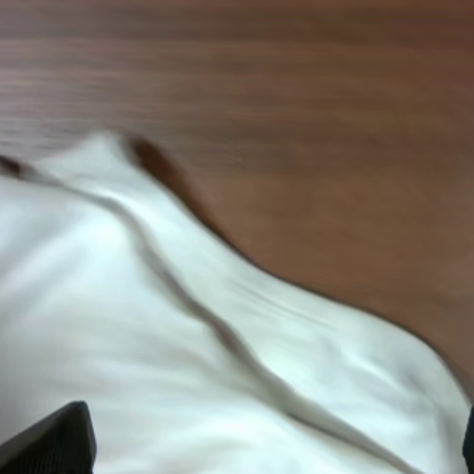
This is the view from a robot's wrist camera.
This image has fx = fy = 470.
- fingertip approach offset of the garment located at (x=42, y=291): 4.2in
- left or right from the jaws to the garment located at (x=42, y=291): Left
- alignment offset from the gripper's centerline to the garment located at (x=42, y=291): Left: 4.3in, then down: 1.1in
